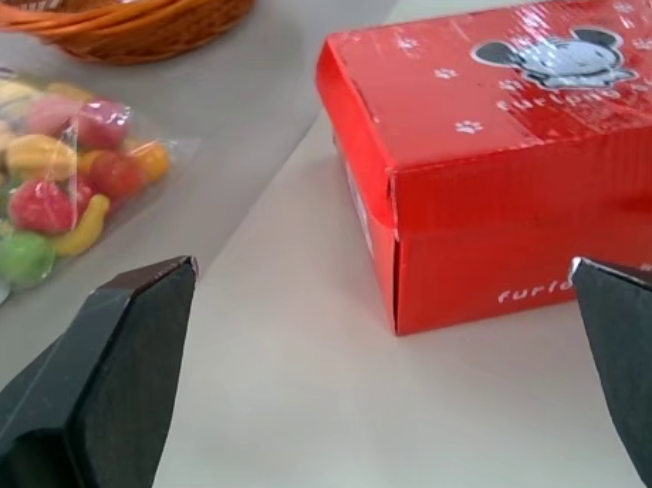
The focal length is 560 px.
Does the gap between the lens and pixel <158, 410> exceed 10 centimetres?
No.
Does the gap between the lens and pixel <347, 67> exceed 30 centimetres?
No.
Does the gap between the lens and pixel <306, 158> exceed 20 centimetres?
Yes.
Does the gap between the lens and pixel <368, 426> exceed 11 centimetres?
Yes.
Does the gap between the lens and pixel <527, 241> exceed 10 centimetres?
Yes.
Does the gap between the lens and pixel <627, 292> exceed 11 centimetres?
No.
